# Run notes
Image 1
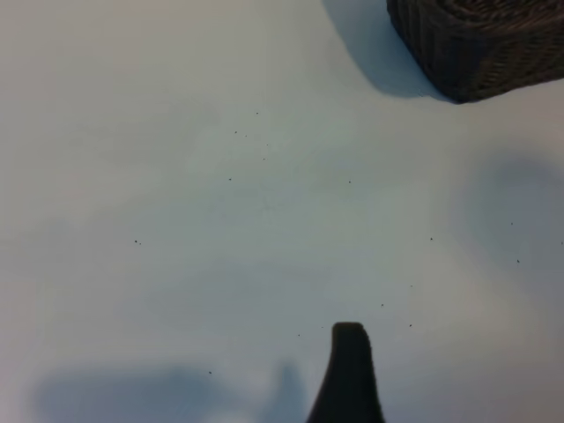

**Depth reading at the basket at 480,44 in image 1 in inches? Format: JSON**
{"value_in": 13.0}

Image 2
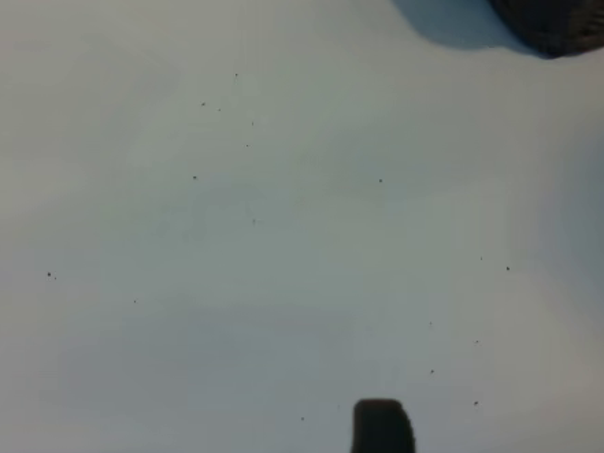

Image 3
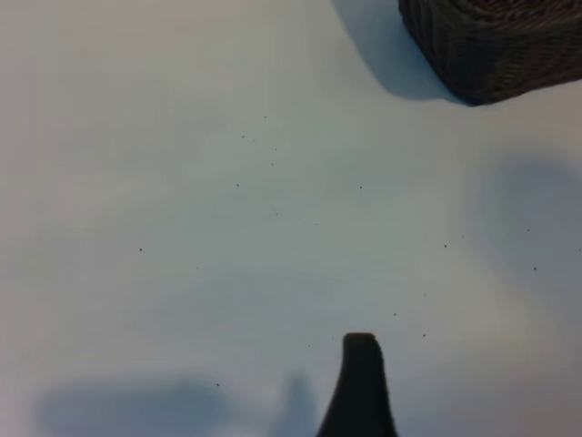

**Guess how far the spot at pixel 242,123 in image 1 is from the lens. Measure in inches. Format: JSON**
{"value_in": 15.6}

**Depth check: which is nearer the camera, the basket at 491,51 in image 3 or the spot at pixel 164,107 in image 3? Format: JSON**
{"value": "basket at 491,51 in image 3"}

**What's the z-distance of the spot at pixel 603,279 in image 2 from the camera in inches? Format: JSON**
{"value_in": 13.1}

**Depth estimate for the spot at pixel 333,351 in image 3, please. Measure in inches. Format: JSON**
{"value_in": 11.8}

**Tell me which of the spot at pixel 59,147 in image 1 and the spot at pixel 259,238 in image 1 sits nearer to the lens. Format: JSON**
{"value": "spot at pixel 259,238 in image 1"}

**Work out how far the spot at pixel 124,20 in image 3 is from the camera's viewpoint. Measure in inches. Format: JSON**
{"value_in": 18.7}

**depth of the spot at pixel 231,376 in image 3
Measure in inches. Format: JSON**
{"value_in": 11.7}

